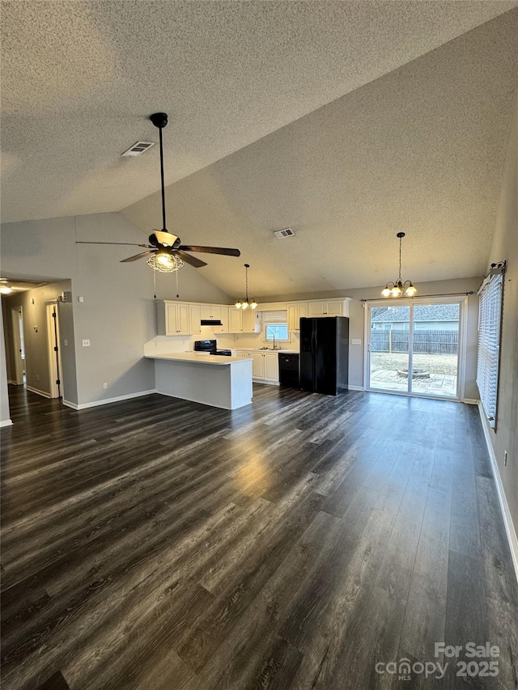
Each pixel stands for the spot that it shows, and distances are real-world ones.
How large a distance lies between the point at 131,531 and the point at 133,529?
0.03 meters

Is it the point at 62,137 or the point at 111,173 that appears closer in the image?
the point at 62,137

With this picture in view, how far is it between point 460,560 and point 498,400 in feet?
5.65

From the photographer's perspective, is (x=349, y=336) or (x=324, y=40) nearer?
(x=324, y=40)

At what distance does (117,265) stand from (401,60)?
5.63m

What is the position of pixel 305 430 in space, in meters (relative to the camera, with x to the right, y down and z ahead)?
(0.70, 1.28, 4.21)

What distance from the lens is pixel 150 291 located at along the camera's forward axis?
21.6 feet

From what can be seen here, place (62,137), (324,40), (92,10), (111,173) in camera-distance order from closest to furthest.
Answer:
(92,10) → (324,40) → (62,137) → (111,173)

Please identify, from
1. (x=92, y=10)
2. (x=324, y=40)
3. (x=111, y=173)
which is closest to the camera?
(x=92, y=10)

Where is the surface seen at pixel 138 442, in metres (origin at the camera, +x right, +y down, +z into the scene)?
(-1.64, 1.34, 3.85)

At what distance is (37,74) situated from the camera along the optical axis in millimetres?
1599

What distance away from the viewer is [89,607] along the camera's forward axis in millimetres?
1584

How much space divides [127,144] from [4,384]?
4.40m

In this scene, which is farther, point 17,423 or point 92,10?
point 17,423

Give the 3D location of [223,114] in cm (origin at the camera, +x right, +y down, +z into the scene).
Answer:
(-30, -194, 237)

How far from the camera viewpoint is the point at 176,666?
1298 mm

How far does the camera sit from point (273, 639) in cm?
141

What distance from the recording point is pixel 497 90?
238cm

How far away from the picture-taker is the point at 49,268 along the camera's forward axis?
4.95m

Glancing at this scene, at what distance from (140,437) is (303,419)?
101 inches

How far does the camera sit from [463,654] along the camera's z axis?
1.34 metres

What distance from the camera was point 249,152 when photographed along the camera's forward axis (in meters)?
3.62

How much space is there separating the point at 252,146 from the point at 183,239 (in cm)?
310
